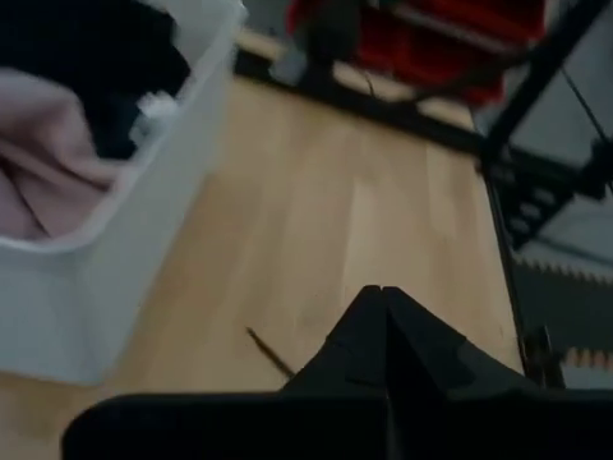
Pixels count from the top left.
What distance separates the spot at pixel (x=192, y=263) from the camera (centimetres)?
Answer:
The depth is 47.9 centimetres.
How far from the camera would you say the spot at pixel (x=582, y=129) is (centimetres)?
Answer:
About 329.0 centimetres from the camera.
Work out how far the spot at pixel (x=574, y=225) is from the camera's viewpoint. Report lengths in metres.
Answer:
It's 2.552 metres away.
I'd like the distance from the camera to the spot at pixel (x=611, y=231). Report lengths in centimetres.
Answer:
Maybe 261.9 centimetres.
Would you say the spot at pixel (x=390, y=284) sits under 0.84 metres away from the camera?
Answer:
Yep.
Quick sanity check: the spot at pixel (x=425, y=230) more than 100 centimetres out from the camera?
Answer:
Nope.
